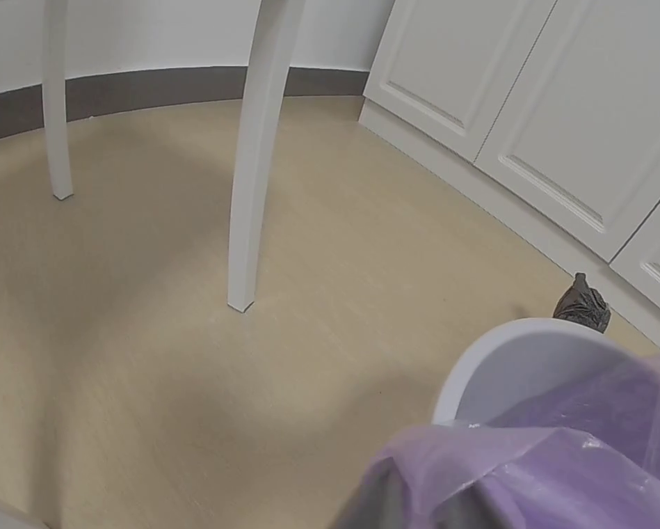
From the lens, pixel (478,176) is about 32.4 inches away.
Along the camera's viewing axis, pixel (207,315) is 17.6 inches out.
Between pixel (155,96) and pixel (335,331), the object deeper in the scene is pixel (155,96).
